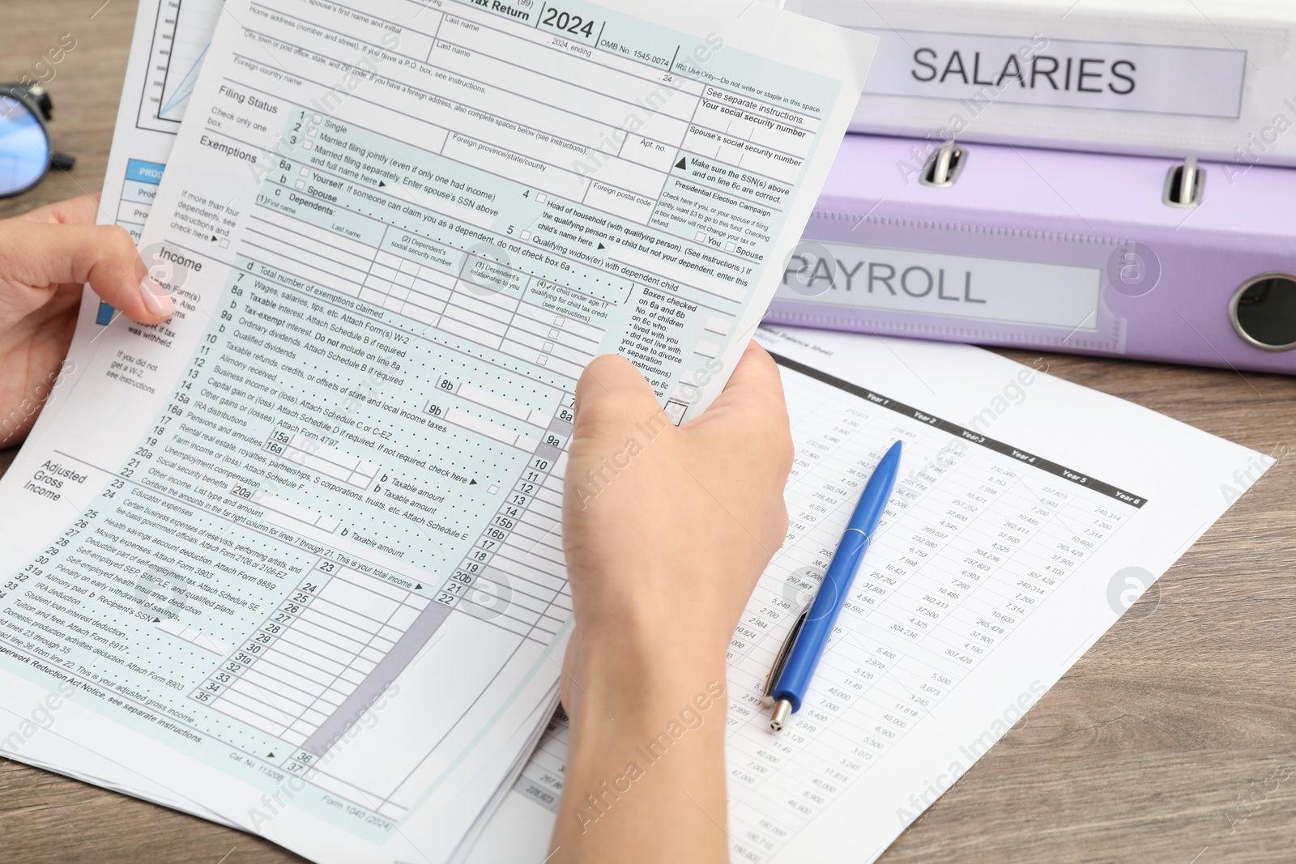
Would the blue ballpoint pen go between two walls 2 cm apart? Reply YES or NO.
YES
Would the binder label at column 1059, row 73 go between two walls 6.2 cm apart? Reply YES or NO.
YES
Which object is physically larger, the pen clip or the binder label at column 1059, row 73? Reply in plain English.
The binder label wins.
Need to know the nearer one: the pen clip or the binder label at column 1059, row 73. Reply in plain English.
I'd say the pen clip.
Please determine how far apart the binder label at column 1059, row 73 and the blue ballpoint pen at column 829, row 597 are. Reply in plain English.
It's about 26.4 cm.
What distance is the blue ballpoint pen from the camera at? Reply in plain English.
Maybe 56.6 cm.
